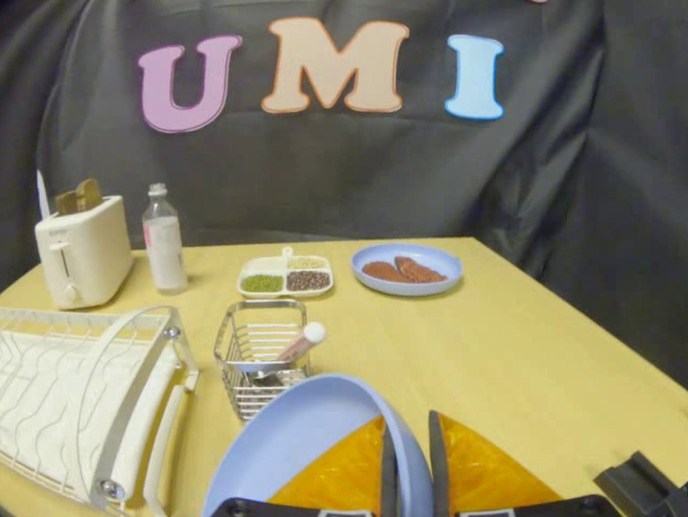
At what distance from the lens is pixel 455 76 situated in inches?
29.75

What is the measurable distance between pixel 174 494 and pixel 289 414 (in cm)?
17.7

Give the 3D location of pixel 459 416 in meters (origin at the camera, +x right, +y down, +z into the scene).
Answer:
(0.114, 0.189, 0.317)

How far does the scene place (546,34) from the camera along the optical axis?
2.307 ft

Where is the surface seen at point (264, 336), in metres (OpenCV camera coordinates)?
(-0.107, 0.114, 0.443)

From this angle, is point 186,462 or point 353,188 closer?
point 186,462

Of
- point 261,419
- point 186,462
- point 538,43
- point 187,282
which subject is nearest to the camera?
point 261,419

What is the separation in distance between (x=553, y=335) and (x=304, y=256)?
45.8cm

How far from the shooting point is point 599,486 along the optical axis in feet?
0.634

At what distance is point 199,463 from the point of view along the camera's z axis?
0.258 metres

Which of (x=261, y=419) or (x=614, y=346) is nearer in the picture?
(x=261, y=419)

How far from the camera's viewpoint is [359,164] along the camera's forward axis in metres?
0.833

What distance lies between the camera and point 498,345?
0.424 metres

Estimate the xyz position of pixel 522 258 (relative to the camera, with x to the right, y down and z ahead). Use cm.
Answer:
(50.4, -0.5, 91.0)

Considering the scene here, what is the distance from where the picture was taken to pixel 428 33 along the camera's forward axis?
71.0 centimetres

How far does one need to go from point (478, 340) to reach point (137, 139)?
0.945 meters

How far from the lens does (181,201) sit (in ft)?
2.743

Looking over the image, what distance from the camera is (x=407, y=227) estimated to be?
2.882ft

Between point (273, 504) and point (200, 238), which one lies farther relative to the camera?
point (200, 238)

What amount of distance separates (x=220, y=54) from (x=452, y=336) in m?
0.892

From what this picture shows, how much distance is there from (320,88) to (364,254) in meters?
0.484

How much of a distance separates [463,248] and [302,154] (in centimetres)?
45.8

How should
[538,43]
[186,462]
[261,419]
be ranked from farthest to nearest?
[538,43] → [186,462] → [261,419]
